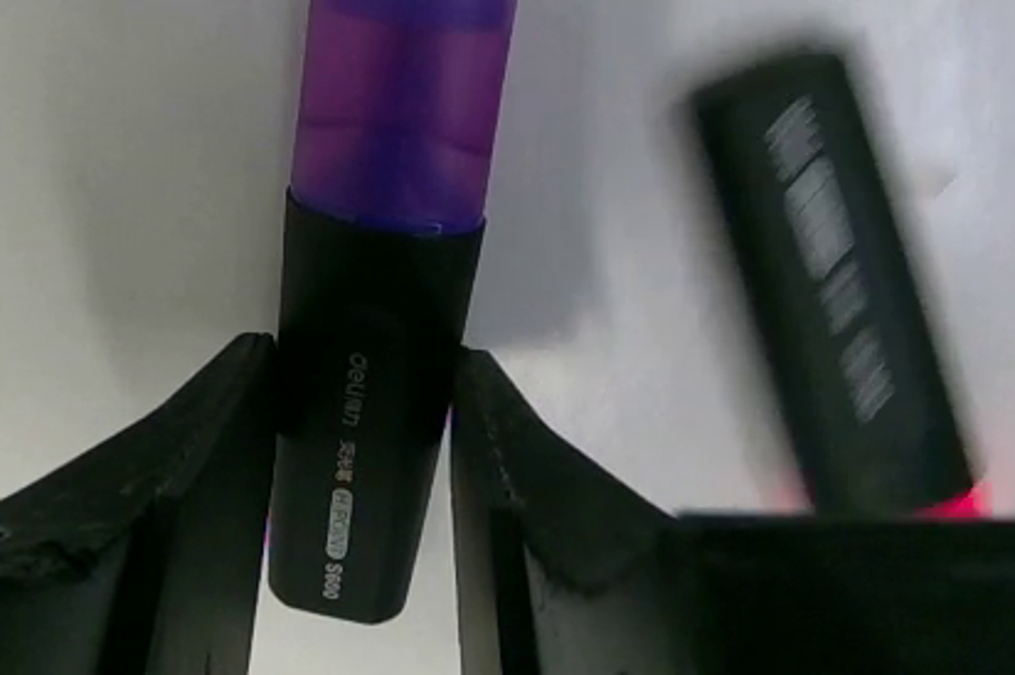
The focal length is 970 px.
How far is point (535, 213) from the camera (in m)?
0.147
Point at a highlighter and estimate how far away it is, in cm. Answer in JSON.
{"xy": [410, 40], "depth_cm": 11.6}
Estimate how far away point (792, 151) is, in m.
0.131
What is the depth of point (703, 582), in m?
0.033
